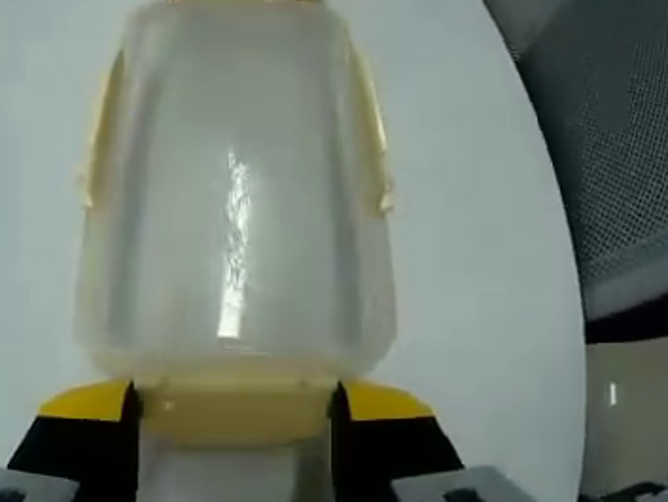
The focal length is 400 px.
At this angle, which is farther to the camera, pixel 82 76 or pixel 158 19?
pixel 82 76

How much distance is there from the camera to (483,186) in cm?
22.1

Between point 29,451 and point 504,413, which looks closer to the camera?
point 29,451

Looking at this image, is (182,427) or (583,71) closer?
(182,427)

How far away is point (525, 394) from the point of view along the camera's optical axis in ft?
0.61

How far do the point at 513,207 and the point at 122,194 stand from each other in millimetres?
206

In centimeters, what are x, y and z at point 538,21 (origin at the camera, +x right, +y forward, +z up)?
(20.1, 29.1, 19.6)

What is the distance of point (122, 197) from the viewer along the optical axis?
0.13m

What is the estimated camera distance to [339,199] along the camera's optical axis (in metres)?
0.15

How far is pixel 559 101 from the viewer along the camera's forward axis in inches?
10.81

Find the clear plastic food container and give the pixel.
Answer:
(237, 192)

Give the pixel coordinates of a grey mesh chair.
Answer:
(663, 118)

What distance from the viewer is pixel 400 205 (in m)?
0.20

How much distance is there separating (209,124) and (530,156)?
204 mm

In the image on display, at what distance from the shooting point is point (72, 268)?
6.15 inches

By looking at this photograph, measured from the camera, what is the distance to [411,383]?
17.5 cm

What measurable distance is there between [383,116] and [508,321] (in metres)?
0.13

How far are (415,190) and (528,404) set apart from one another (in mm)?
132

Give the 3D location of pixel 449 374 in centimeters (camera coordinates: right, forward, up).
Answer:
(5.7, 18.1, -5.9)
